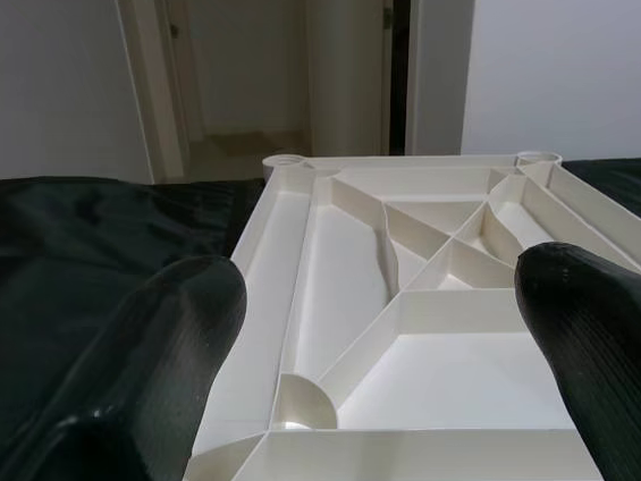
<question>200 mm — is the spot at <234, 271> closer than that to the camera?</question>
<answer>yes</answer>
<question>how far away is the spot at <631, 338> from the camera in this shot
Give it in mm. Just the number.</question>
<answer>63</answer>
<question>Say the depth of the spot at <529, 264>. Give it in mm. Just the number.</question>
<answer>93</answer>
<question>Estimate how far from the lens the spot at <132, 317> is. Give it in mm. Just the number.</question>
<answer>69</answer>
<question>how much further back is the spot at <430, 73> compared to the spot at <634, 318>
Give it in mm. Just the number.</question>
<answer>705</answer>
<question>What depth does the camera see the spot at <502, 77> at? Give it in mm. Just the number.</question>
<answer>678</answer>
<question>What's the length of the vector from the spot at <634, 318> to the spot at <529, 264>? Give it in mm. Just the number.</question>
<answer>30</answer>
